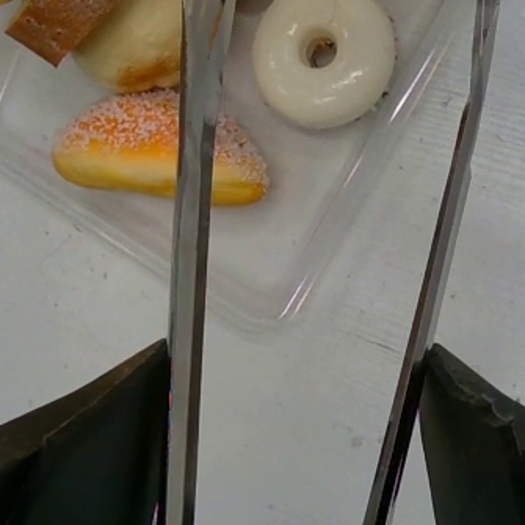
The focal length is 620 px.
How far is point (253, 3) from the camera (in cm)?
32.2
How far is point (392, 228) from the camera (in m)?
0.320
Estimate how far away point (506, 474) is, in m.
0.078
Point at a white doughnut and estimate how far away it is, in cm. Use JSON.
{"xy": [318, 13], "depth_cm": 28.1}
